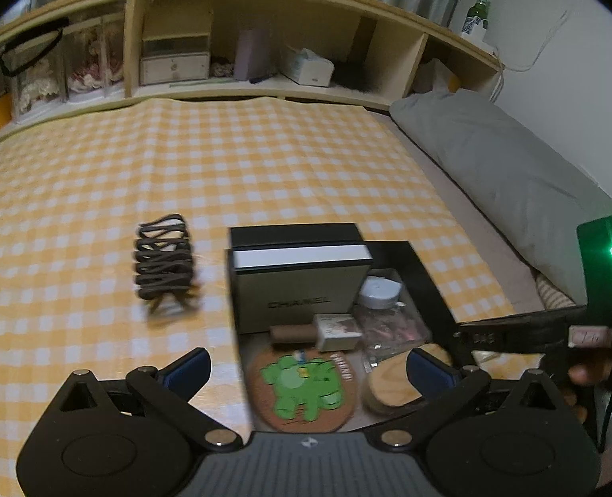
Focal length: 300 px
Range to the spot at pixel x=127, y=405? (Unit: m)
0.076 m
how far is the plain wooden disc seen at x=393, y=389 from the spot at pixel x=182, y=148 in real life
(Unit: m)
0.448 m
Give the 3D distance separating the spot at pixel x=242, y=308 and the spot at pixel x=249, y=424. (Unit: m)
0.095 m
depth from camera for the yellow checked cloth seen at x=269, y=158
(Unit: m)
0.460 m
